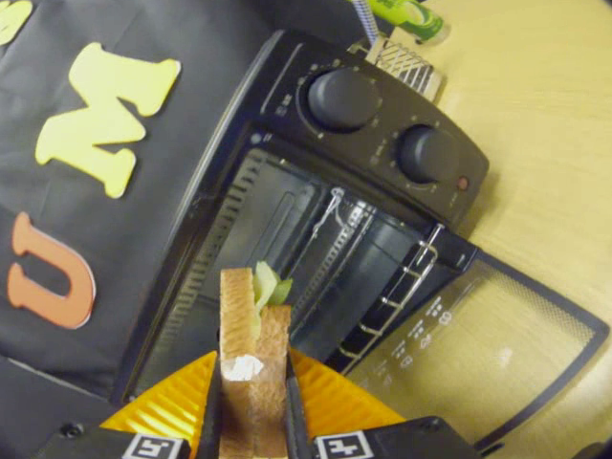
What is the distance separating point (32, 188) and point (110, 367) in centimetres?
58.7

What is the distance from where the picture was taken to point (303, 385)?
10.3cm

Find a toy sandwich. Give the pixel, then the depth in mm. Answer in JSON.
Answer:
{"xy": [252, 332], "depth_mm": 123}

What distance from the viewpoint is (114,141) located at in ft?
1.765

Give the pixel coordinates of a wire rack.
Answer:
(402, 292)

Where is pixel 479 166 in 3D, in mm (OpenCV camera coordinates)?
(127, -50, 191)

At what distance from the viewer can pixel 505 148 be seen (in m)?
0.214

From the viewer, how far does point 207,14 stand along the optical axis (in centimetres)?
49.4

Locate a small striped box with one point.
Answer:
(409, 66)

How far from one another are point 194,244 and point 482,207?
216 mm

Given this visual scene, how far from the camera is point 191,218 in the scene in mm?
156

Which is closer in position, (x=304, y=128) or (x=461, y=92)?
(x=304, y=128)

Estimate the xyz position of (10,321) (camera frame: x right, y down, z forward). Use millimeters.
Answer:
(-849, 322, 543)

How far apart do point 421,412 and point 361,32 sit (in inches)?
31.31

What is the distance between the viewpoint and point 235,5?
499 millimetres

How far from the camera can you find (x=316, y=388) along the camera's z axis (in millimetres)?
102

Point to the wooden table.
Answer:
(579, 131)

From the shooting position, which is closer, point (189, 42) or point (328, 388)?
point (328, 388)

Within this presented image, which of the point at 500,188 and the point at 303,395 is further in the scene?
the point at 500,188

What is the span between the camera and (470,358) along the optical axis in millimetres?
175

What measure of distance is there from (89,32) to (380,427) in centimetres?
91.3

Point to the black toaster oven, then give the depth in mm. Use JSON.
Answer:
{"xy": [360, 169], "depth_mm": 166}
